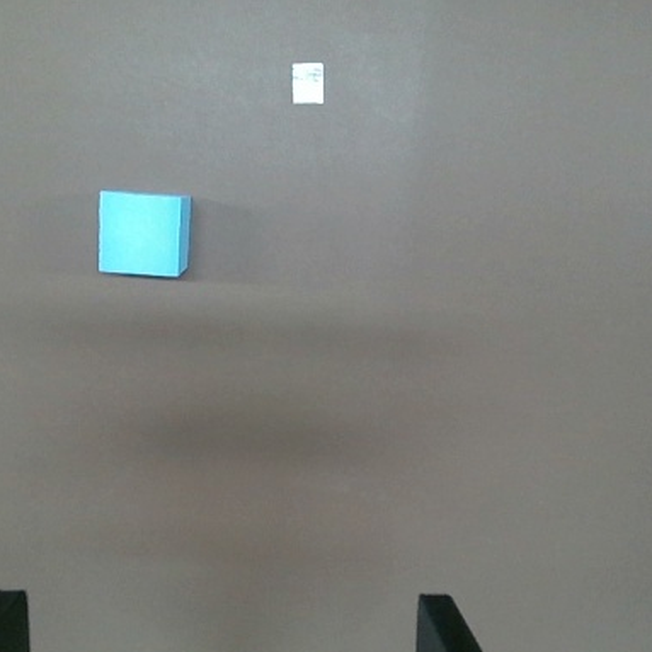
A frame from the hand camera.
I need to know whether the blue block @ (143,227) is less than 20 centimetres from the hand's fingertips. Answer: No.
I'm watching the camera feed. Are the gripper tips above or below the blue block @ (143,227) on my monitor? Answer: Below.
